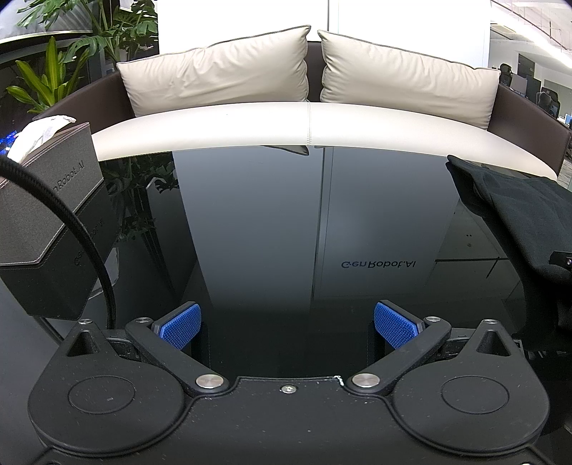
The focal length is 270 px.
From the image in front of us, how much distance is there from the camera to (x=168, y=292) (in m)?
0.177

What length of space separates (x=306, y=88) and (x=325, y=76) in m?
0.110

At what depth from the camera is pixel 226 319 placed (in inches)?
6.28

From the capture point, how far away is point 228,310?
16.6 centimetres

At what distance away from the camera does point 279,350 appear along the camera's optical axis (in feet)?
0.468

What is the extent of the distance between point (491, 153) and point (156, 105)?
1.442 metres

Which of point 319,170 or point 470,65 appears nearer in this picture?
point 319,170

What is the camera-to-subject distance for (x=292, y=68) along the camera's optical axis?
0.984 m

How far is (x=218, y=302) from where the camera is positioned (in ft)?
0.559

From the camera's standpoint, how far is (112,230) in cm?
23.6

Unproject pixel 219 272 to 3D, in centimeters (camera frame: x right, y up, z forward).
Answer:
(-5.4, -2.6, 19.4)

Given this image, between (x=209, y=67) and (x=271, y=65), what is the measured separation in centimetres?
28.1

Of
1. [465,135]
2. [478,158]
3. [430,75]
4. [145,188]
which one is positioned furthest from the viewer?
[430,75]

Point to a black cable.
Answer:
[89,243]

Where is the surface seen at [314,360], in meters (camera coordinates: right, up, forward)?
(0.012, -0.069, 0.137)

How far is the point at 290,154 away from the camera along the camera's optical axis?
37.6cm

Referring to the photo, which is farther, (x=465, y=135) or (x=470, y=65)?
(x=470, y=65)

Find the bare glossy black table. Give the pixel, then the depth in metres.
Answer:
(268, 222), 0.244 metres

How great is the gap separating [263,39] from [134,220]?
1058 mm
